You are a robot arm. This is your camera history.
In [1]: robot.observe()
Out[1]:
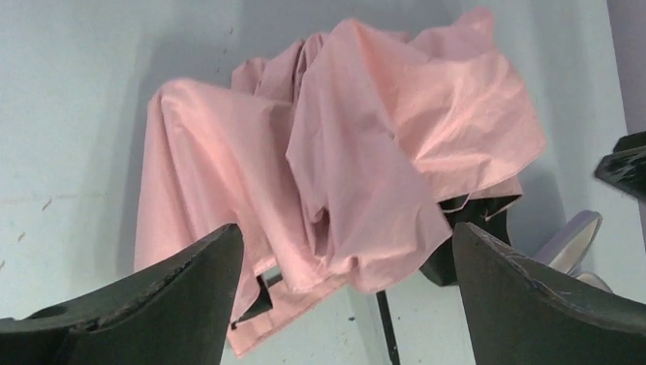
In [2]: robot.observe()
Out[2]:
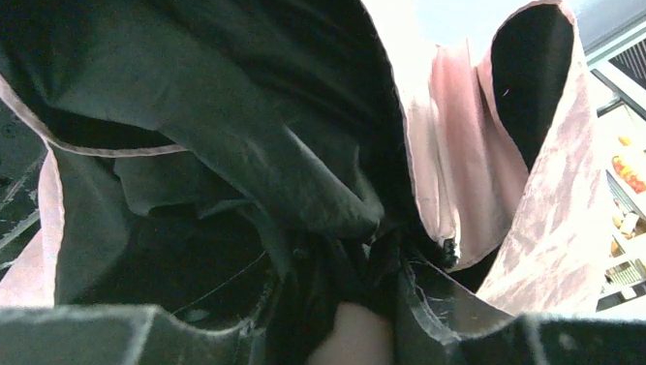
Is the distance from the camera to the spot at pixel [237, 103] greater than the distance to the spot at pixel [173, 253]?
no
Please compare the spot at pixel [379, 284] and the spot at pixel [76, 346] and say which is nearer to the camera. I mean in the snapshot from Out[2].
That's the spot at pixel [76, 346].
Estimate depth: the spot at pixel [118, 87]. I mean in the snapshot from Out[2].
3.7 inches or so.
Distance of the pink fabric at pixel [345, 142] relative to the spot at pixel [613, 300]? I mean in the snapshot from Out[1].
roughly 6.0 inches
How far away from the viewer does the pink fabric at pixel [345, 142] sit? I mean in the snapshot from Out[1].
About 8.5 inches from the camera.
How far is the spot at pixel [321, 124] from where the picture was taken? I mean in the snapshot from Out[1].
About 8.9 inches.
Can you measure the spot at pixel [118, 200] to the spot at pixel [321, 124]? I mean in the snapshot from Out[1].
Around 5.0 inches.
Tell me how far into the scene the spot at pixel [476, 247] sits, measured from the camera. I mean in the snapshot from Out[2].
The depth is 4.8 inches.
